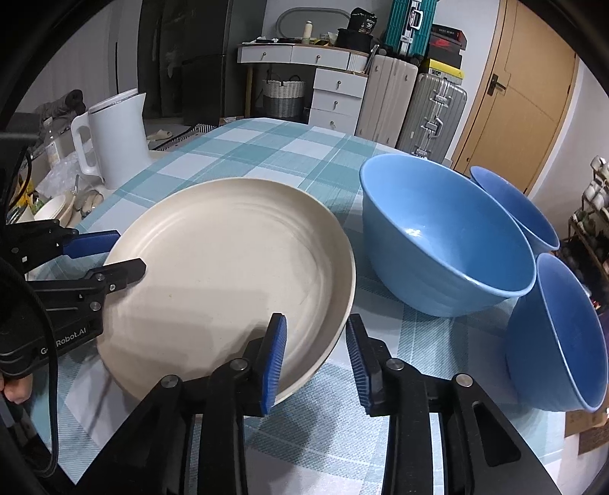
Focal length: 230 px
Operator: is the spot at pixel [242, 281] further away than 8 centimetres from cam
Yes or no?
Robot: Yes
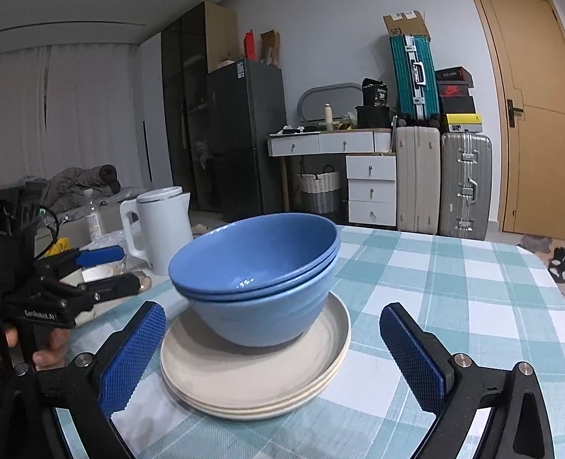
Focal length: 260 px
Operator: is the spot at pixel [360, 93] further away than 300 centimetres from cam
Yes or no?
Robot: No
